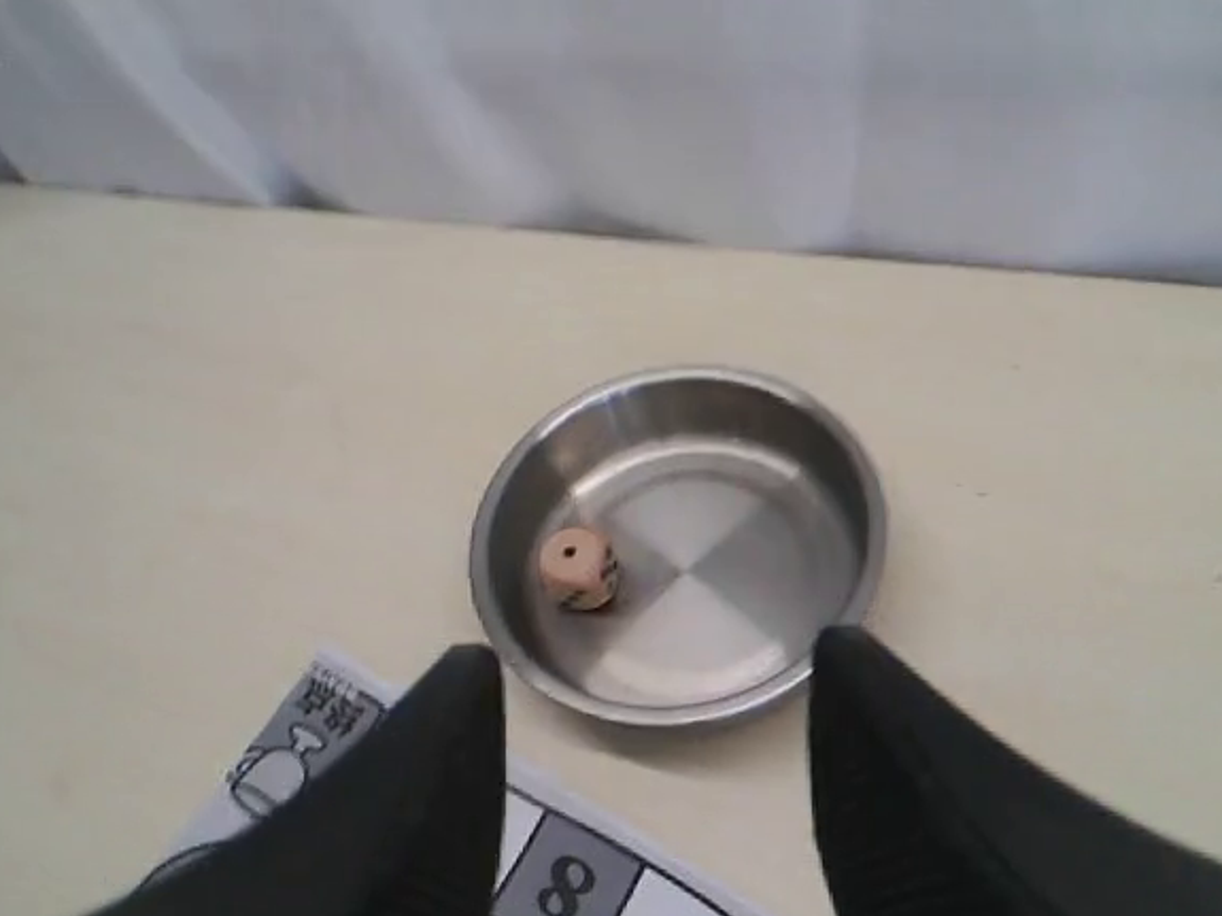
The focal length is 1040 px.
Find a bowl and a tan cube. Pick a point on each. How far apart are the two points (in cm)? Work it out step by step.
Bowl: at (679, 385), depth ≈ 49.7 cm
Tan cube: at (574, 566), depth ≈ 45.8 cm
Offset across the image ≈ 9.5 cm
Depth offset = 49.7 − 45.8 = 3.9 cm
Straight-line distance = √(offset across the image² + depth offset²) = √(9.5² + 3.9²) = 10.3 cm
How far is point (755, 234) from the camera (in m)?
0.59
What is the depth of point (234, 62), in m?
0.62
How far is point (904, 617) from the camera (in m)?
0.45
